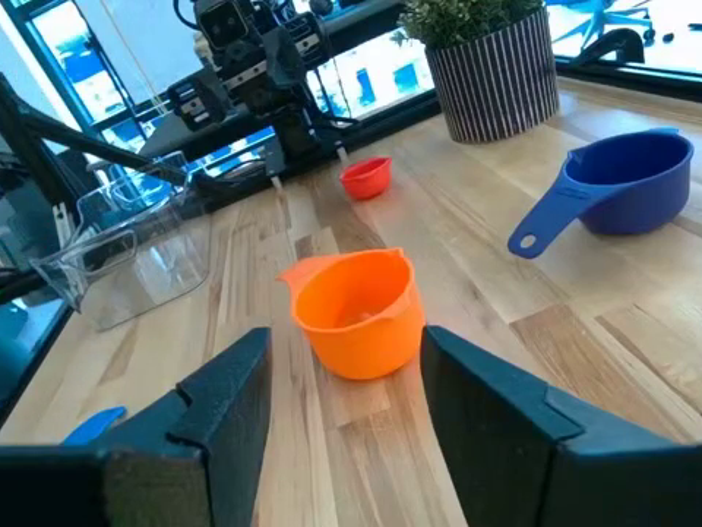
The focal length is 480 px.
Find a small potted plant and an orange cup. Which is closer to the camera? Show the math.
Small potted plant: pixel (484, 37), depth ≈ 48.6 cm
Orange cup: pixel (372, 297), depth ≈ 35.2 cm
Comparison: 35.2 < 48.6
Answer: orange cup
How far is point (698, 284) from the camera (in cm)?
27.4
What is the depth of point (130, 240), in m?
0.496
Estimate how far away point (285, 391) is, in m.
0.339
